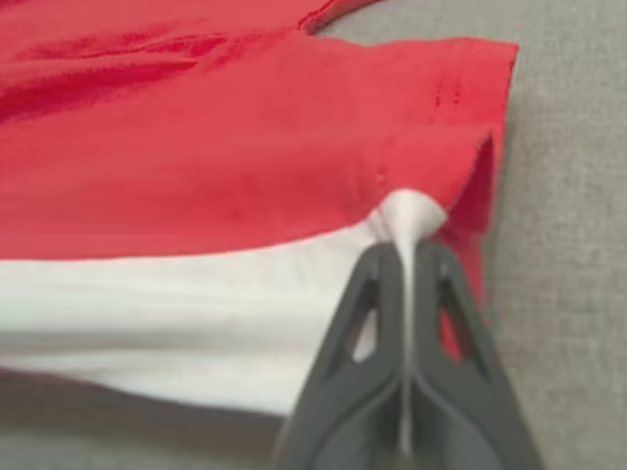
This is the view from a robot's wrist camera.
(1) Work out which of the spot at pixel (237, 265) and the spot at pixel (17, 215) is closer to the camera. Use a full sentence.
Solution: Checking the spot at pixel (237, 265) against the spot at pixel (17, 215), the one with less depth is the spot at pixel (237, 265).
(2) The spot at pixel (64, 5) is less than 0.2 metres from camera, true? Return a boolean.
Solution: false
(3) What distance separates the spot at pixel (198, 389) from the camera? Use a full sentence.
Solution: The distance from the camera to the spot at pixel (198, 389) comes out to 0.146 metres.
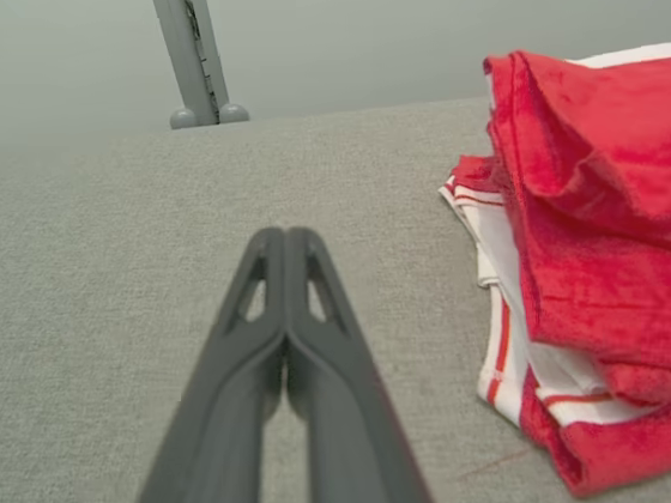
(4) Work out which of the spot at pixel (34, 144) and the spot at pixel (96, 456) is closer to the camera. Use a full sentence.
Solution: Checking the spot at pixel (34, 144) against the spot at pixel (96, 456), the one with less depth is the spot at pixel (96, 456).
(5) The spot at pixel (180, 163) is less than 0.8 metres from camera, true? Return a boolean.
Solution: true
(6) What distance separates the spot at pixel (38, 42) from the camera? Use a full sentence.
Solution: The distance from the camera to the spot at pixel (38, 42) comes out to 0.717 metres.
